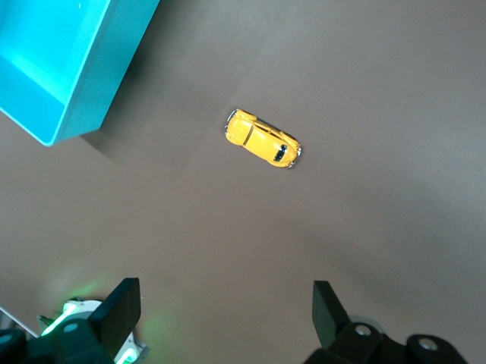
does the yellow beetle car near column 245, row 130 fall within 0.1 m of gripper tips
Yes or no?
No.

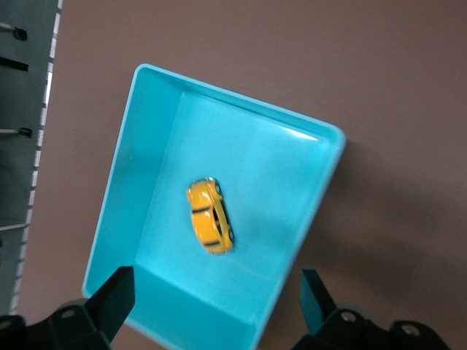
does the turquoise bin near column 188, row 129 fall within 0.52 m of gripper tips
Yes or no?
Yes.

